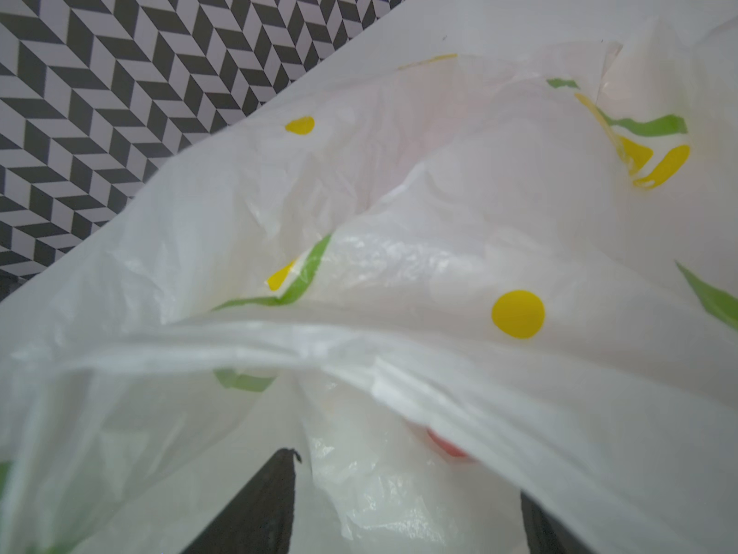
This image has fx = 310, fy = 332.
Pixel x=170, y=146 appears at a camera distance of 15.3 in.
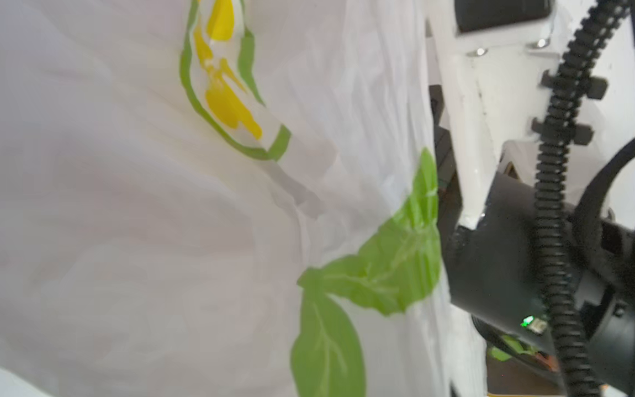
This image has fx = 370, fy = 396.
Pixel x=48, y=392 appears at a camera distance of 8.1 in.
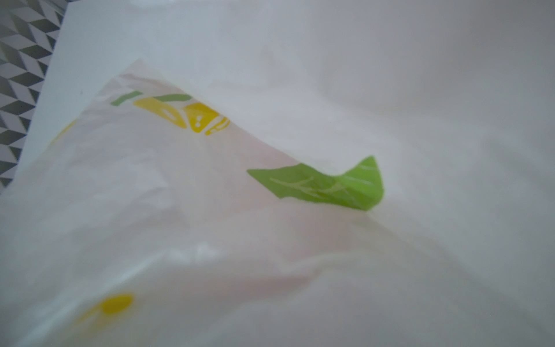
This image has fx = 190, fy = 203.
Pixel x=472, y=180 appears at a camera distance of 5.3 in.
